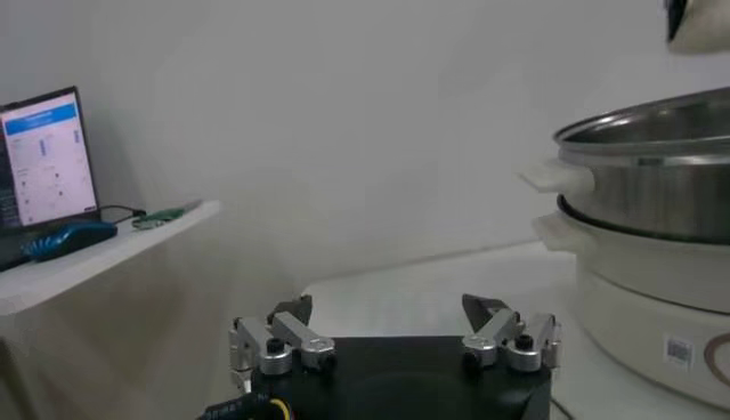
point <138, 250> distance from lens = 450 millimeters.
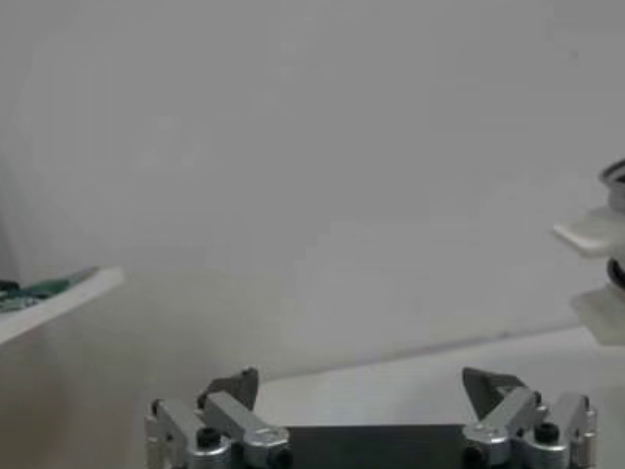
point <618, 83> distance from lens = 576 millimeters.
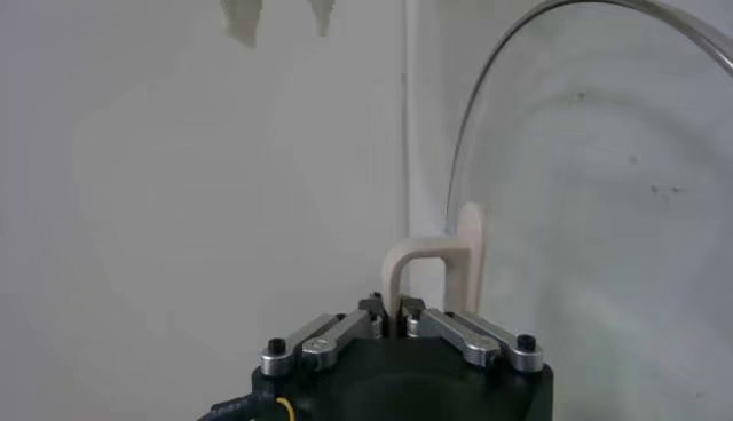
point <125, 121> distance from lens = 548 millimeters.
